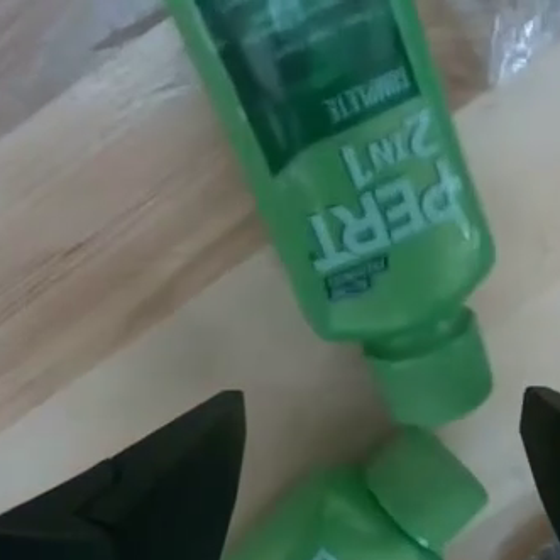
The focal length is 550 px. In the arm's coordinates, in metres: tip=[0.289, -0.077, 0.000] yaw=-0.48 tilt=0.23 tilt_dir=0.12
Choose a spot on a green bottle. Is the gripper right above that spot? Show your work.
Green bottle: at (315, 68)
Going straight down, the gripper lands at: (391, 405)
Error right in the picture ~ -0.016 m
Error up in the picture ~ 0.059 m
Picture right, in the arm's axes = (cos(yaw), sin(yaw)) = (cos(-0.48), sin(-0.48)) = (0.887, -0.462)
Picture up, in the arm's axes = (-sin(yaw), cos(yaw)) = (0.462, 0.887)
Move = error right * picture right + error up * picture up = -0.016 * (0.887, -0.462) + 0.059 * (0.462, 0.887) = (0.013, 0.060) m
New position = tip + move = (0.289, -0.077) + (0.013, 0.060) = (0.302, -0.017) m
Distance to move = sqrt(0.013**2 + 0.060**2) = 0.061 m
Lined up (within 0.02 m)? 0.061 >= 0.02, so no
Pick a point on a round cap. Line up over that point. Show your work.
Round cap: at (428, 491)
Going straight down, the gripper lands at: (391, 405)
Error right in the picture ~ 0.006 m
Error up in the picture ~ -0.016 m
Picture right, in the arm's axes = (cos(yaw), sin(yaw)) = (cos(-0.48), sin(-0.48)) = (0.887, -0.462)
Picture up, in the arm's axes = (-sin(yaw), cos(yaw)) = (0.462, 0.887)
Move = error right * picture right + error up * picture up = 0.006 * (0.887, -0.462) + (-0.016) * (0.462, 0.887) = (-0.002, -0.017) m
New position = tip + move = (0.289, -0.077) + (-0.002, -0.017) = (0.287, -0.094) m
Distance to move = sqrt((-0.002)**2 + (-0.017)**2) = 0.017 m
Lined up to begin with (within 0.02 m)? 0.017 < 0.02, so yes
